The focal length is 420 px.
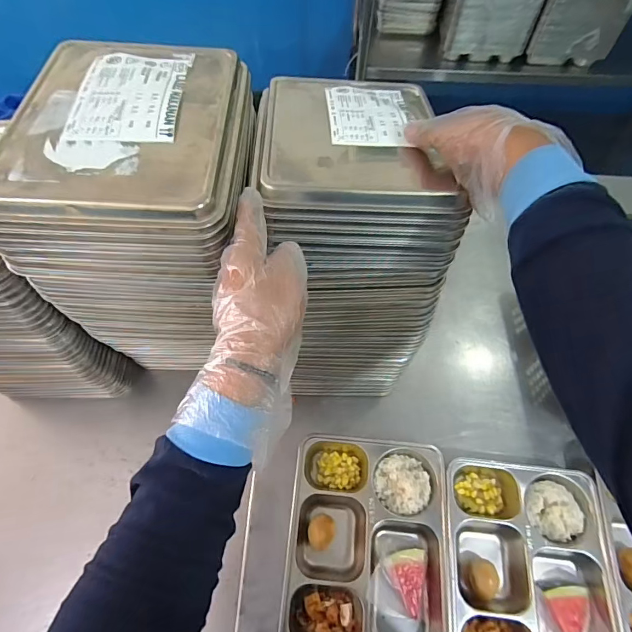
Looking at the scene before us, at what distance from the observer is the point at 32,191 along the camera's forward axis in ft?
1.169

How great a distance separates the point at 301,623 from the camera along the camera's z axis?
552mm

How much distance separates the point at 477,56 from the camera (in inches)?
59.23

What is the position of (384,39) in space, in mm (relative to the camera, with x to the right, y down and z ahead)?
(258, -1044, 1611)

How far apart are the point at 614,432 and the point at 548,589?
18.80 inches

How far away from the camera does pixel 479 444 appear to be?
0.694 metres

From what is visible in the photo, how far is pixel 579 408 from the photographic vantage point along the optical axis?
27.8cm

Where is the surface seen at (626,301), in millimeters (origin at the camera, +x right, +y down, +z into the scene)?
(195, -9, 262)

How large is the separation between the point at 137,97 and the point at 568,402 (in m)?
0.474

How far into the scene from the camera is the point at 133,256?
0.397m

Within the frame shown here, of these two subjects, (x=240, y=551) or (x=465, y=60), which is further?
(x=465, y=60)

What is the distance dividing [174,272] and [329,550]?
46.2cm

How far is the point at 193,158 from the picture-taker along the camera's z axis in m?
0.389

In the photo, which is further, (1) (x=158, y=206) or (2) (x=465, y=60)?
(2) (x=465, y=60)

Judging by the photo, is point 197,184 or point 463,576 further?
point 463,576

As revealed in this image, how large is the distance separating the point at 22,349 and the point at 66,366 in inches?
2.45

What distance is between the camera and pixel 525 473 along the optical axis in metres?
0.622

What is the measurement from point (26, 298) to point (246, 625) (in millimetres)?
528

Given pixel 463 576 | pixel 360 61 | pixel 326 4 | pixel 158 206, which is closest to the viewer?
pixel 158 206

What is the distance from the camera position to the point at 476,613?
0.541 metres

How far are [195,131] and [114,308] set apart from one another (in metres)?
0.227

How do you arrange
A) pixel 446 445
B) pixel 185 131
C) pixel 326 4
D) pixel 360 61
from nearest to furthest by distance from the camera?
pixel 185 131, pixel 446 445, pixel 360 61, pixel 326 4

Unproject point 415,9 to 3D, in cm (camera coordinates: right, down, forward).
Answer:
(35.9, -110.3, 153.8)
